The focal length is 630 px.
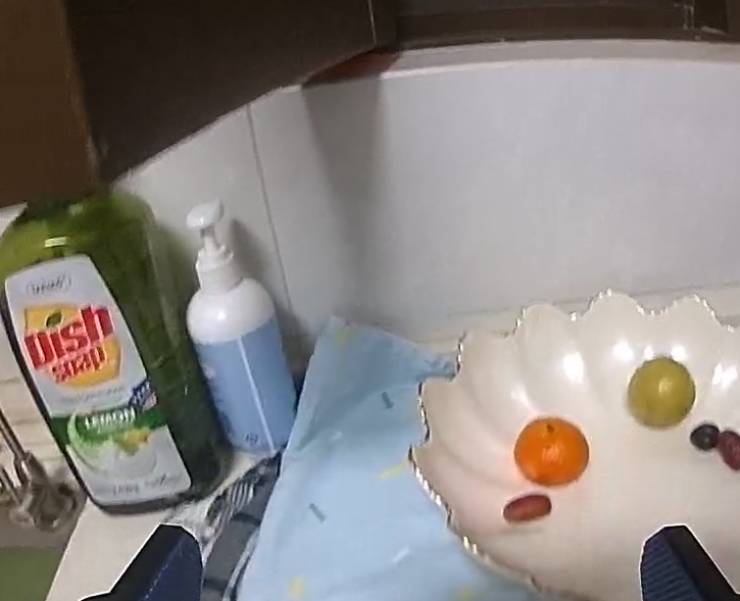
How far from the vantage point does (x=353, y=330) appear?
0.460 meters

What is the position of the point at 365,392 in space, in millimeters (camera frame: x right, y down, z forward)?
(-3, 68, 465)

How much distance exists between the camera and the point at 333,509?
15.45 inches

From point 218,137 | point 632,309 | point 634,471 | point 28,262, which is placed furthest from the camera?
point 632,309

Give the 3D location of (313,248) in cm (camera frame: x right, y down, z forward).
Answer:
(-4.0, -3.8, 45.0)

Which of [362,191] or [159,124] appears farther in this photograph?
[362,191]

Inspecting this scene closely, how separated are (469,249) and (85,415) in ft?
0.945

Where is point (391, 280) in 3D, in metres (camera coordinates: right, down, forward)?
(0.016, -0.015, 0.461)

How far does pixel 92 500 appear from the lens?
41.0 centimetres

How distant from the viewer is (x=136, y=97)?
5.62 inches

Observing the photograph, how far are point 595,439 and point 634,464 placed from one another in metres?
0.036

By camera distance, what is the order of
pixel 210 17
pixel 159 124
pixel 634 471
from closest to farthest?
pixel 159 124 < pixel 210 17 < pixel 634 471

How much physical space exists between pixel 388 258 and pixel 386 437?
5.09 inches

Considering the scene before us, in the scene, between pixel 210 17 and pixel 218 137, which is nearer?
pixel 210 17

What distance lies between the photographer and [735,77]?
1.248ft

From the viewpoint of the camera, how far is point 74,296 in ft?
1.096

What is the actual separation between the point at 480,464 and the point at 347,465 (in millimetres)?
98

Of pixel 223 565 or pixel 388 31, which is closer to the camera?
pixel 223 565

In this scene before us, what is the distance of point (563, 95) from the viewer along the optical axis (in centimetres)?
39.6

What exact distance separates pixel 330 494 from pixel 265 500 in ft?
0.143

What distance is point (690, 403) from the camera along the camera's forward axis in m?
0.386

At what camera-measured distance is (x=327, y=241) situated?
44.7 centimetres

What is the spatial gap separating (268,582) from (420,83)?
12.81 inches
